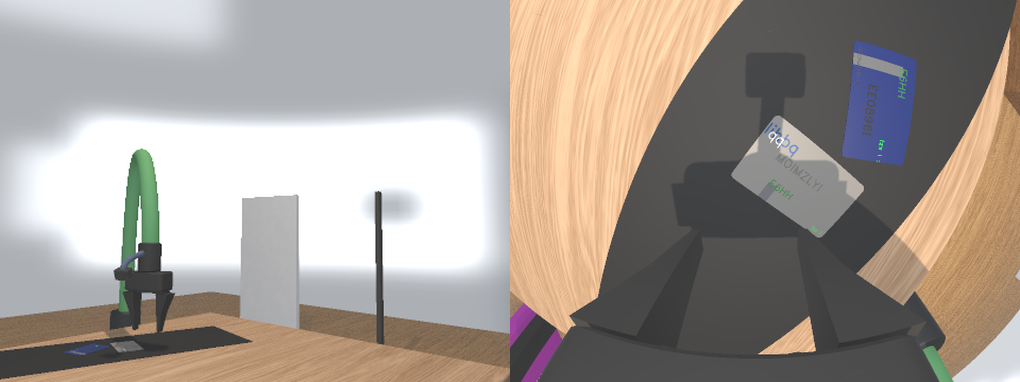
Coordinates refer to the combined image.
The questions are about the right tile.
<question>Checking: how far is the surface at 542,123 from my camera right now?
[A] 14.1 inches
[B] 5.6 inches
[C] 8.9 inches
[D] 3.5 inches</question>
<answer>[B]</answer>
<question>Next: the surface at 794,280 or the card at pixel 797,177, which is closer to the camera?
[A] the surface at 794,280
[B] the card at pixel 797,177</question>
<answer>[B]</answer>
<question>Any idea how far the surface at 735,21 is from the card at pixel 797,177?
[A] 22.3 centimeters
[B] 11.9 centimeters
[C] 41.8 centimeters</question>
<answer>[B]</answer>
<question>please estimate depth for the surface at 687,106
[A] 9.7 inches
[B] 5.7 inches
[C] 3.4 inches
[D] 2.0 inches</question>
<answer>[B]</answer>
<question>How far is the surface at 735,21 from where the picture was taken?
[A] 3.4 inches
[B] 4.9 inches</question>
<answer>[B]</answer>
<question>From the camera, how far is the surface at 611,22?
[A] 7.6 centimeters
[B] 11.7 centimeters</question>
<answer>[B]</answer>
